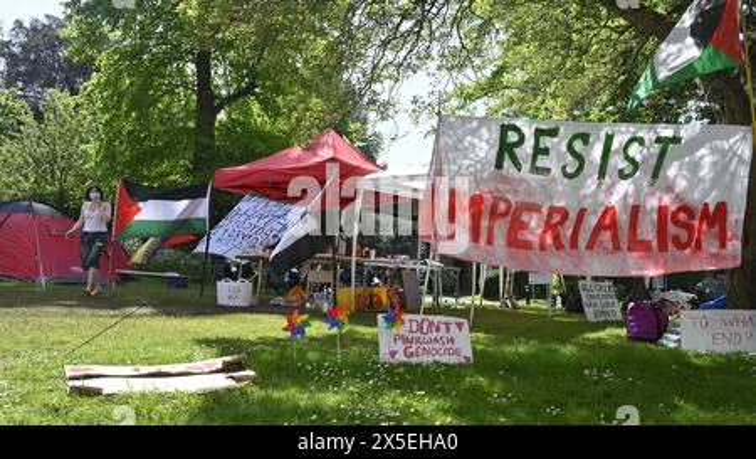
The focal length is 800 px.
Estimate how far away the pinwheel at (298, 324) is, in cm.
683.2
